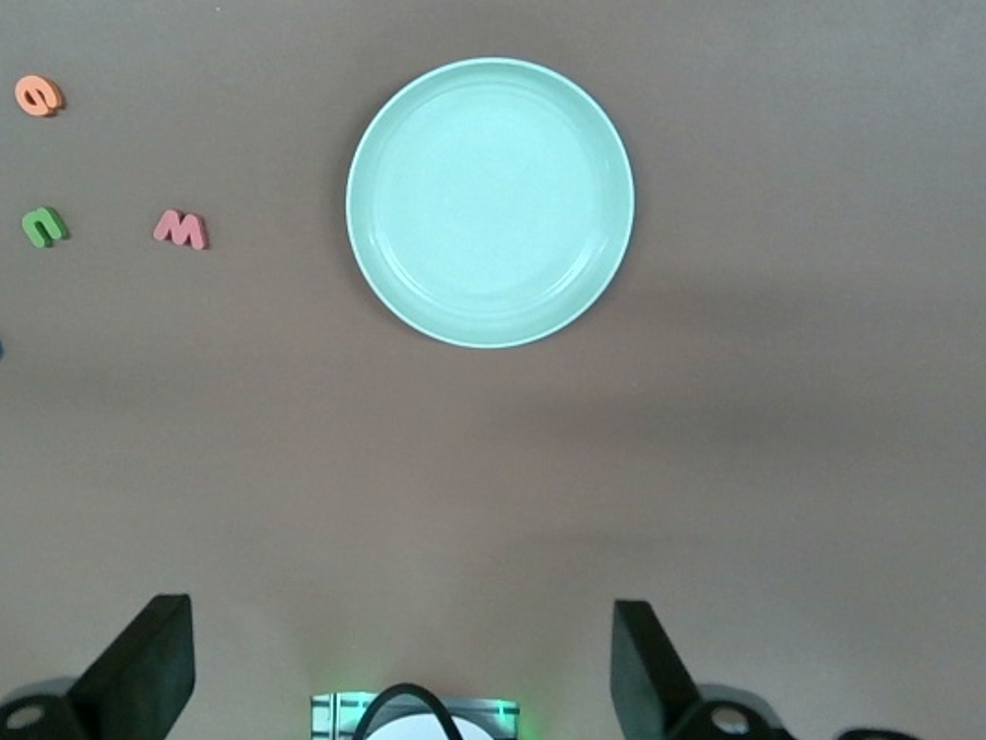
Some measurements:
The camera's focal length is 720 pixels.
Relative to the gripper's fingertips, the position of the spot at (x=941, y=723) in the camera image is lower.
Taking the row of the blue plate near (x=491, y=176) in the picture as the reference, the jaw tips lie below it.
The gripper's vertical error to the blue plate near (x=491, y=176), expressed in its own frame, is 0.145m up.
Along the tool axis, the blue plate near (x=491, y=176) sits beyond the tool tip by 0.358m.
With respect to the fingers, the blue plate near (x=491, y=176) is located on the right.
